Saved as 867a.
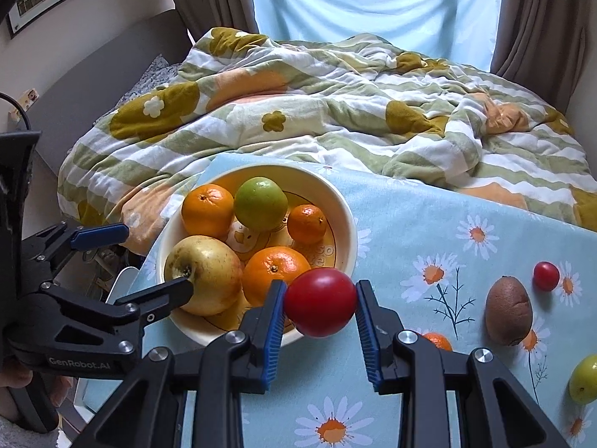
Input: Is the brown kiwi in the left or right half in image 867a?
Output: Right.
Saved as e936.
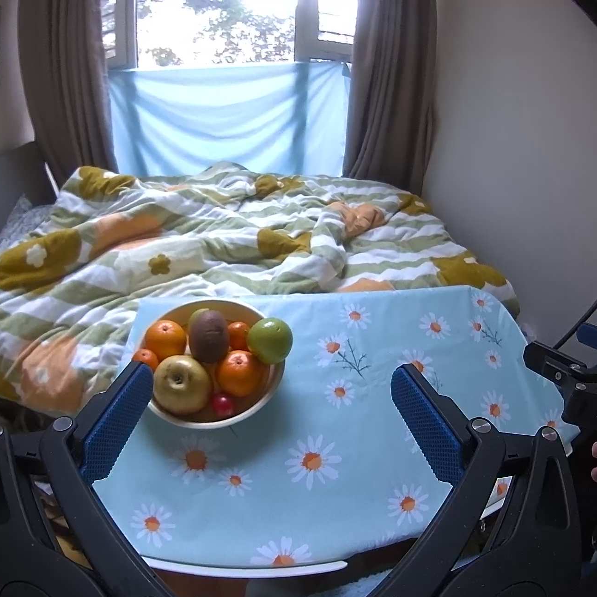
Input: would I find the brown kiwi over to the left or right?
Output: Left.
